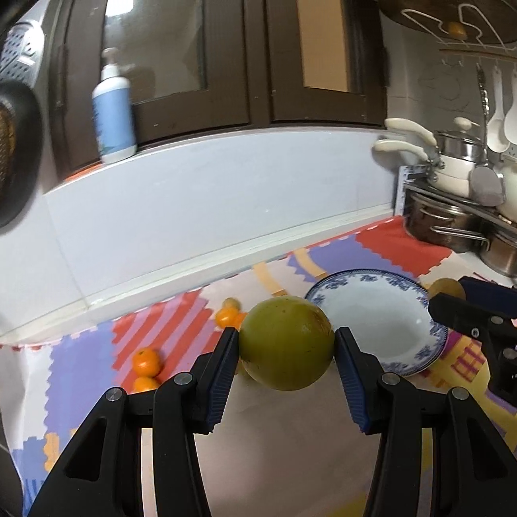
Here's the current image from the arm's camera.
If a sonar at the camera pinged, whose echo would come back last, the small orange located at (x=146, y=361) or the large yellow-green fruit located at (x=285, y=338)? The small orange.
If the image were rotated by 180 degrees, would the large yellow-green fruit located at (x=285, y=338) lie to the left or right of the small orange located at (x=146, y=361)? Left.
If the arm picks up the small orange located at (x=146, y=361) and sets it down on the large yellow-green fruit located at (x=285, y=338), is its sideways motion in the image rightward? Yes.
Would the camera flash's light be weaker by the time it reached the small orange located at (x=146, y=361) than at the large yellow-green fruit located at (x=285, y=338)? Yes.
